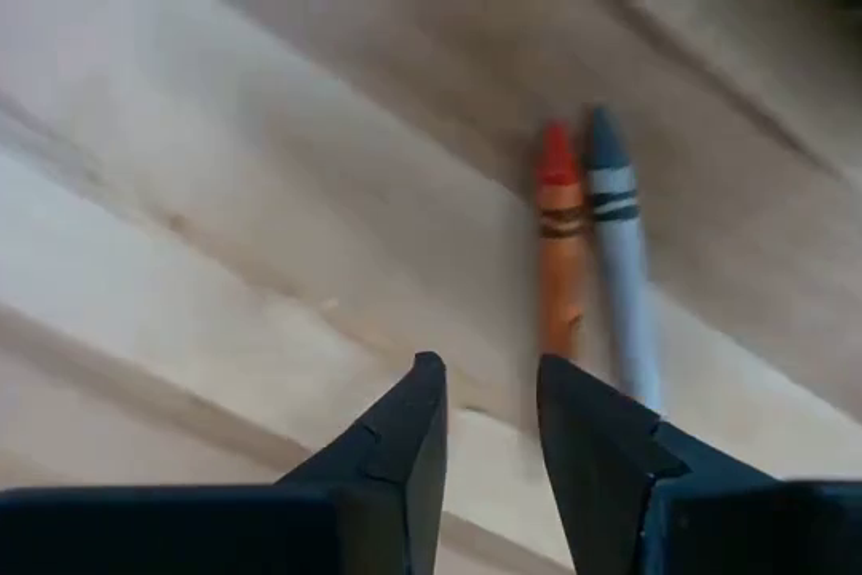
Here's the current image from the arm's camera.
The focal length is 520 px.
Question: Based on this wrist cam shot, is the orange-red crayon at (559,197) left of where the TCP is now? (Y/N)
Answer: N

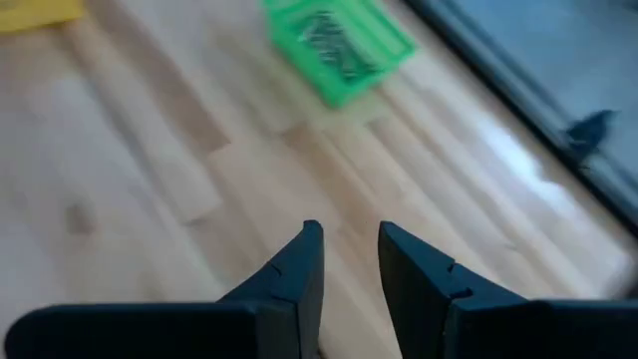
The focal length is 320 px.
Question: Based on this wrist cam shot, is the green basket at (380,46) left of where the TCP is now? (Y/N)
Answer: N

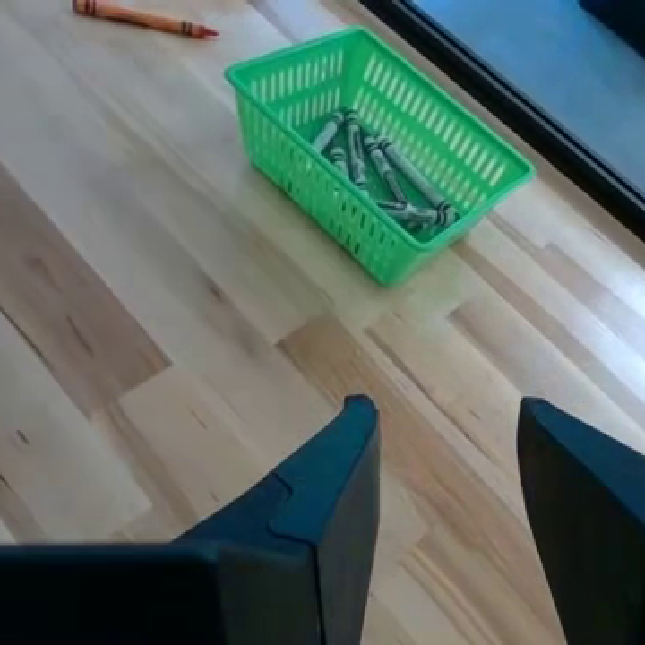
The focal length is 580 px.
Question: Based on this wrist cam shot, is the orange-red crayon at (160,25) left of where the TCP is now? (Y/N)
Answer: Y

